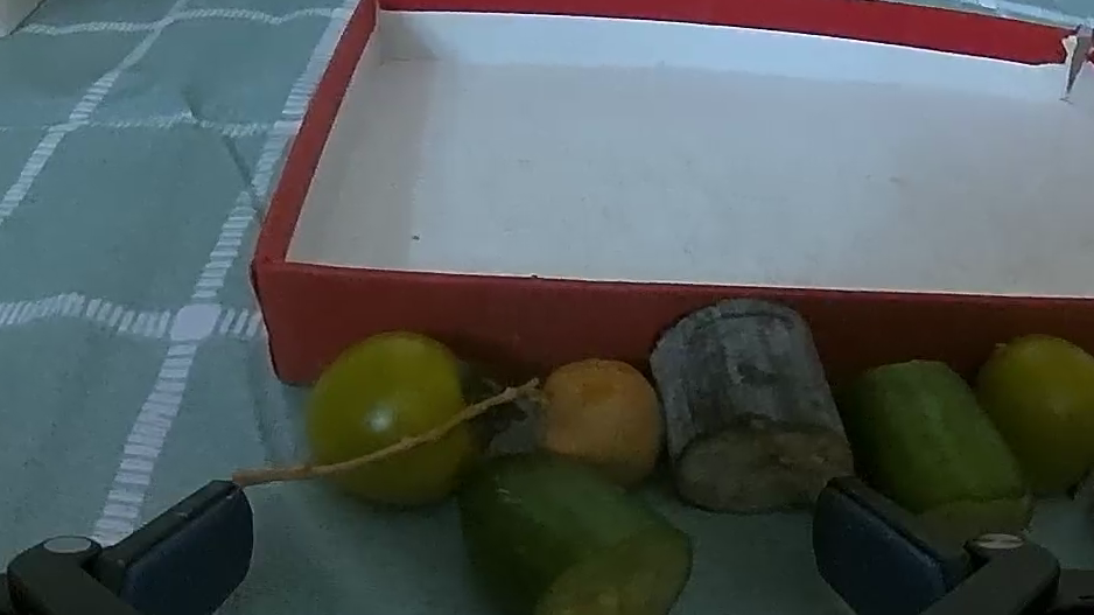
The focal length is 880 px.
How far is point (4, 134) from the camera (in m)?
0.282
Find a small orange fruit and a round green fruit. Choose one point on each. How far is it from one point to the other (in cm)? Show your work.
Small orange fruit: pixel (603, 420), depth ~ 16.0 cm
Round green fruit: pixel (392, 420), depth ~ 15.1 cm
Offset in the image plane ~ 3.8 cm
Depth offset = 16.0 - 15.1 = 0.9 cm
Distance = sqrt(offset in the image plane**2 + depth offset**2) = sqrt(3.8**2 + 0.9**2) = 3.9 cm
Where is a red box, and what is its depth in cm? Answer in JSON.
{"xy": [544, 155], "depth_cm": 27.5}
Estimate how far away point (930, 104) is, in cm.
32.8
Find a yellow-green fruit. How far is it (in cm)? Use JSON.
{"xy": [1045, 414], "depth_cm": 16.2}
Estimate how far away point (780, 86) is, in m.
0.329
